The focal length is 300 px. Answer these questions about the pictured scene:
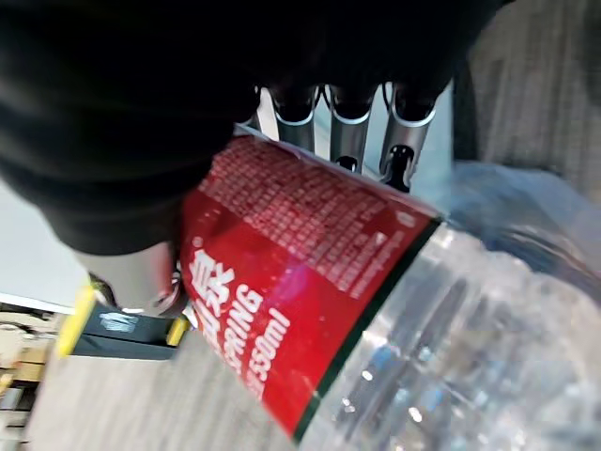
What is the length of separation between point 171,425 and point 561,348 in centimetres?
100.4

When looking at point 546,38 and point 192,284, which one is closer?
point 192,284

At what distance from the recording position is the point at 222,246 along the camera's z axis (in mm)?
81

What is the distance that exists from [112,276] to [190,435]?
2.888 feet

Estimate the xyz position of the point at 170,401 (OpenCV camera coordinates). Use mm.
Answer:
(-349, 486, 891)

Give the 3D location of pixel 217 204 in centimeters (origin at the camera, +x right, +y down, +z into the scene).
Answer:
(-2.0, -1.0, 8.6)

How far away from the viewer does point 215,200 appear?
0.283 ft

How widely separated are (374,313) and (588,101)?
575 mm

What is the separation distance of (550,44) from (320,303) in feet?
2.211

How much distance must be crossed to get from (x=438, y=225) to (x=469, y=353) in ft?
0.099

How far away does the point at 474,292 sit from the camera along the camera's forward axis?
0.069 m

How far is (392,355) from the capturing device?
0.065 metres

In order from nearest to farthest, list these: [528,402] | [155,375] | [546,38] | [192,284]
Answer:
[528,402]
[192,284]
[546,38]
[155,375]

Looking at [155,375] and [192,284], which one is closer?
[192,284]

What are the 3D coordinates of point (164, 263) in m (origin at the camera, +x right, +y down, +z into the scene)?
(-0.034, 0.007, 0.083)

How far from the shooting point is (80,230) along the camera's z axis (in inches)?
2.53

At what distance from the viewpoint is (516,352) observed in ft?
0.224

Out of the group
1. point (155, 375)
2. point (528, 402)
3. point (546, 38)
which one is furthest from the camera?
point (155, 375)

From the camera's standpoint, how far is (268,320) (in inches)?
2.91

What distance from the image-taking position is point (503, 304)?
0.069 meters

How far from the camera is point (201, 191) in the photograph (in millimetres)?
88

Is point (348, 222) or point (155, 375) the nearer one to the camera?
point (348, 222)

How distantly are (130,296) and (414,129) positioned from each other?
103mm
